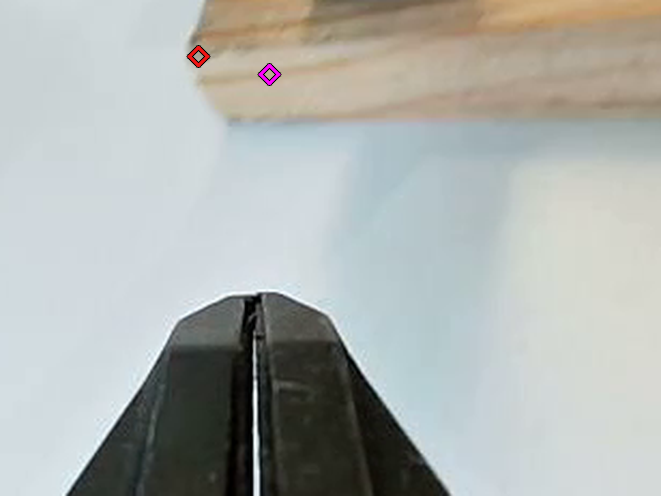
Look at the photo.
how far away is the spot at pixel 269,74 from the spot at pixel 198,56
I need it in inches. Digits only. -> 0.8
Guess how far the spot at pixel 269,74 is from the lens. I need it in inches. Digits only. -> 6.4
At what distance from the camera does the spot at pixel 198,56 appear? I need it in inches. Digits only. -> 6.5
